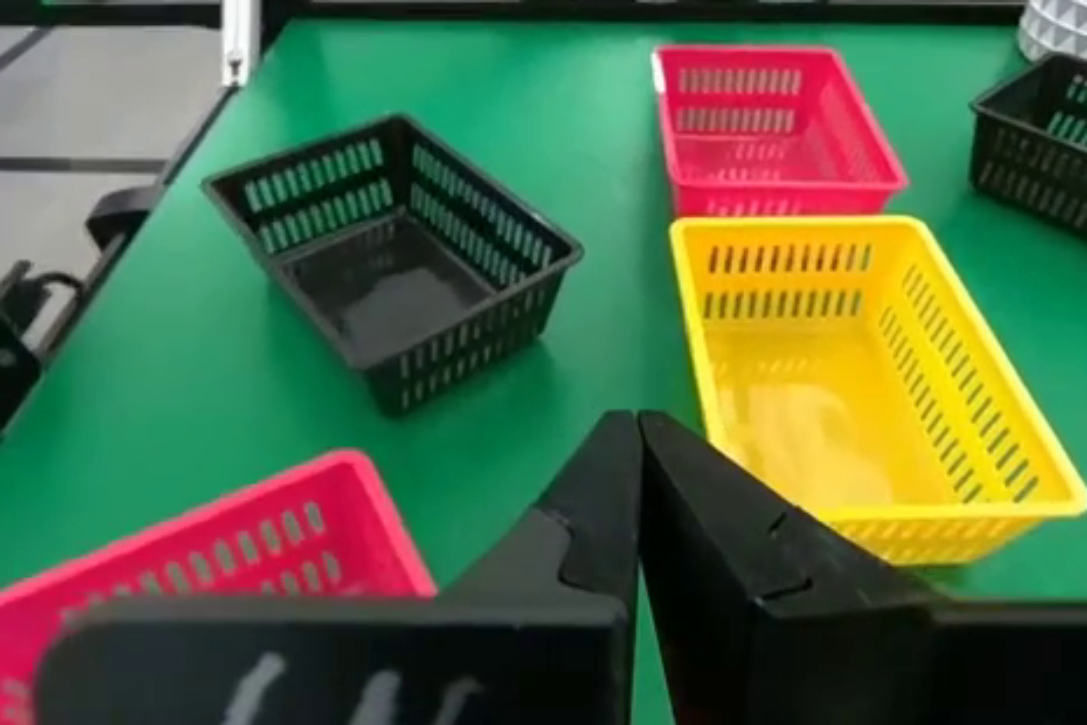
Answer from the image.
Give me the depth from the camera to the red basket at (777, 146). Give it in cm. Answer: 46.6
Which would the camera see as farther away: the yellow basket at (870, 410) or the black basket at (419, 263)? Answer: black basket
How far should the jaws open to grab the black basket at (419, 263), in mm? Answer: 106
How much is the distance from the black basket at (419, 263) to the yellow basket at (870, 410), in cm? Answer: 22.4
